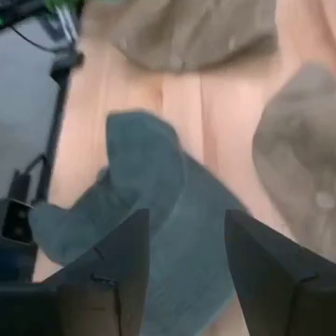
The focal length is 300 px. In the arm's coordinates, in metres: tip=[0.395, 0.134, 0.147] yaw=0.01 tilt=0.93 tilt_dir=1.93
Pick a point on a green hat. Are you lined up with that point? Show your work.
Green hat: at (147, 200)
Going straight down, the gripper lands at: (258, 281)
Offset right in the picture ≈ -0.074 m
Offset up in the picture ≈ 0.062 m
Picture right, in the arm's axes = (cos(yaw), sin(yaw)) = (cos(0.01), sin(0.01)) = (1.000, 0.010)
Picture up, in the arm's axes = (-sin(yaw), cos(yaw)) = (-0.010, 1.000)
Move = offset right * picture right + offset up * picture up = -0.074 * (1.000, 0.010) + 0.062 * (-0.010, 1.000) = (-0.075, 0.061) m
New position = tip + move = (0.395, 0.134) + (-0.075, 0.061) = (0.320, 0.195) m
Distance to move = sqrt((-0.075)^2 + 0.061^2) = 0.097 m
Lined up (within 0.02 m)? 0.097 >= 0.02, so no
